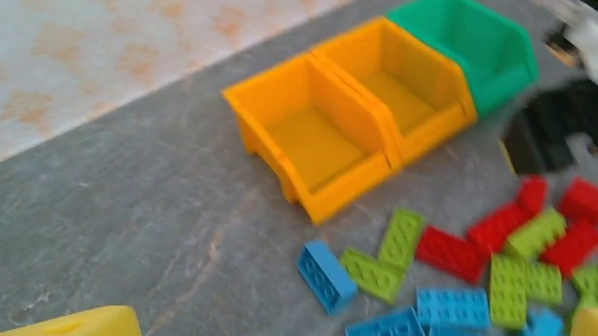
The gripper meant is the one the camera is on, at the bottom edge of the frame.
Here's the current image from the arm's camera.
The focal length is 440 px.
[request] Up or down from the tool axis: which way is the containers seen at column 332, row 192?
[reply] down
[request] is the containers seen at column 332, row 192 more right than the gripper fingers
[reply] No
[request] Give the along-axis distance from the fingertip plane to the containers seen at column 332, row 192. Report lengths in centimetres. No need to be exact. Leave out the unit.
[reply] 32
